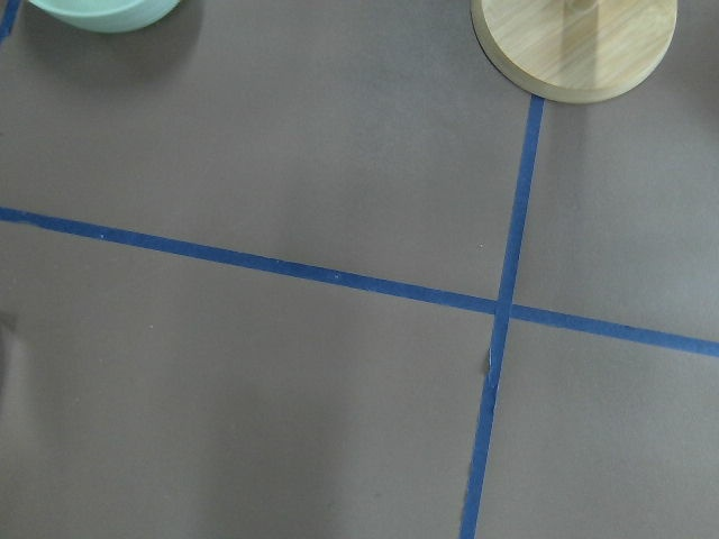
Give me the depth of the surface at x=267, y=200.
37.2 cm.
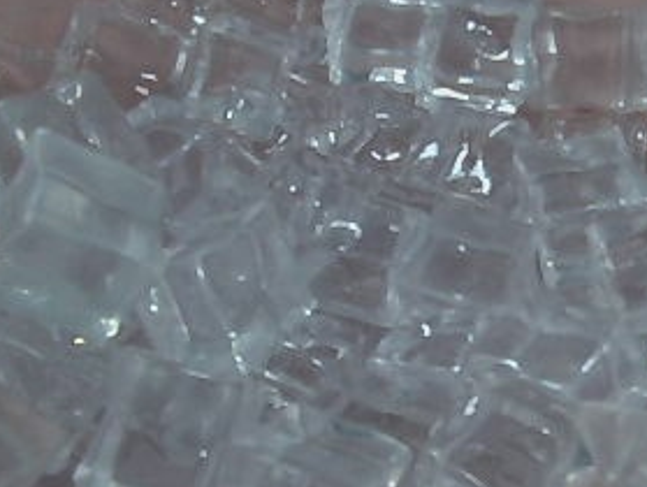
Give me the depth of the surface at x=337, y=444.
17.0 cm.
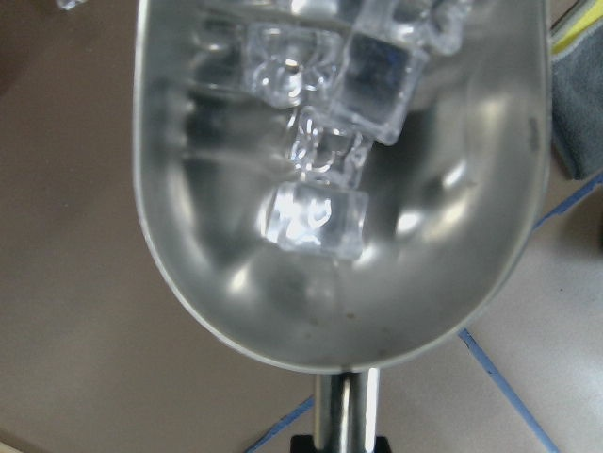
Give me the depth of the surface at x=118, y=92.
28.2 cm.
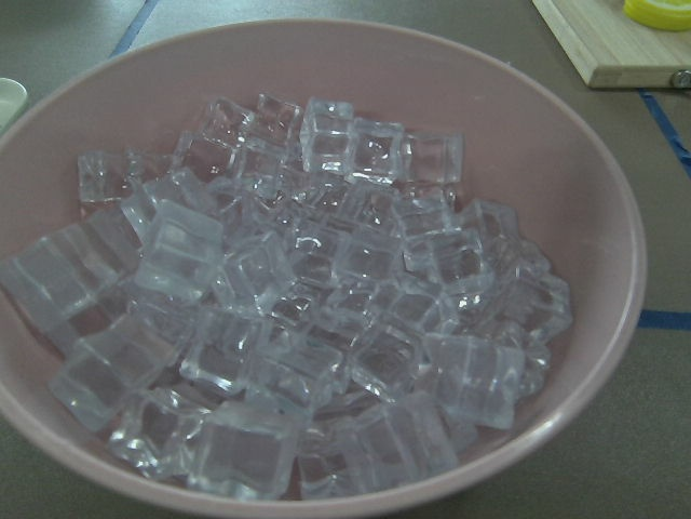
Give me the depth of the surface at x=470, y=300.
18.5 cm.
